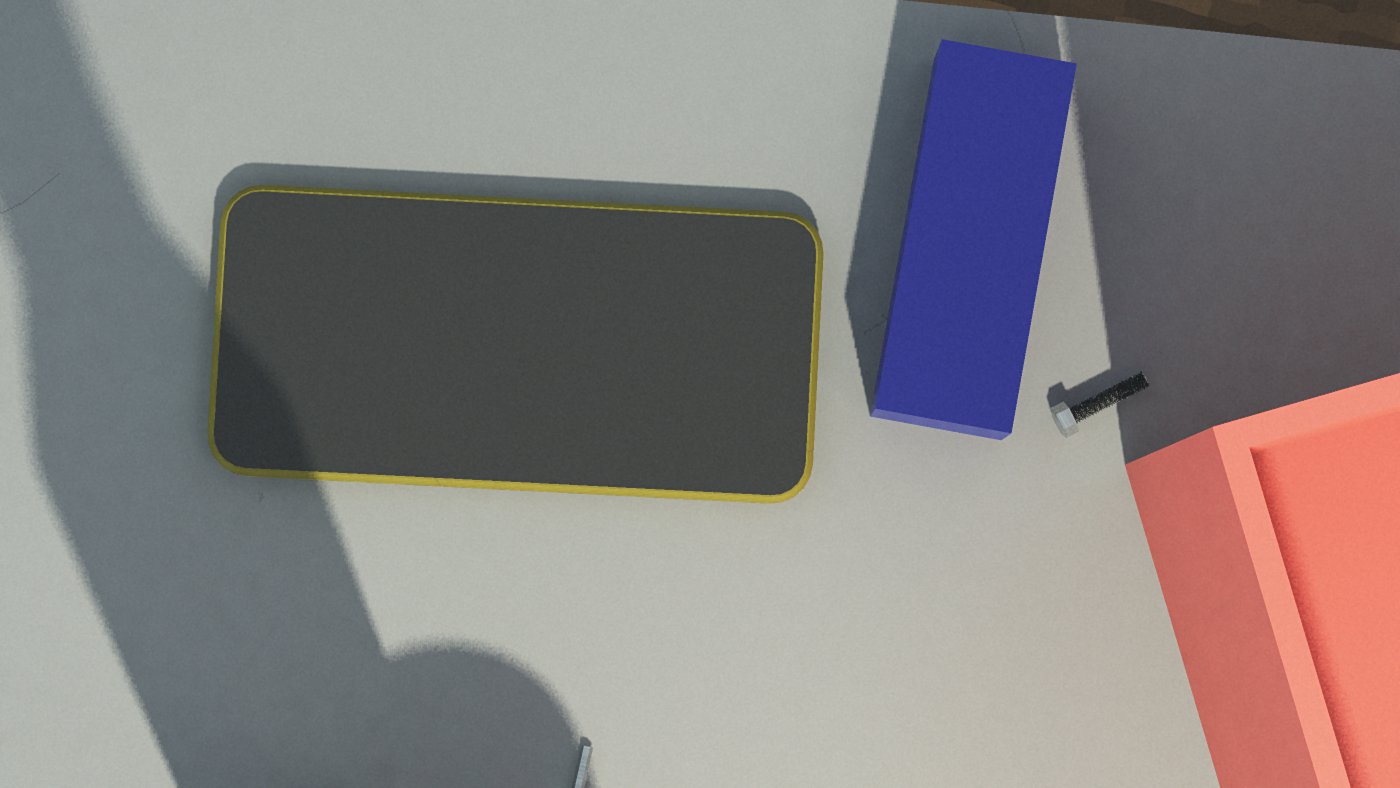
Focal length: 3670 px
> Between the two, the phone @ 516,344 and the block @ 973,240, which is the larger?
phone
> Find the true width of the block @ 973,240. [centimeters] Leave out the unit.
3.7
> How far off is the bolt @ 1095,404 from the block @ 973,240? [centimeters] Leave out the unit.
6.0
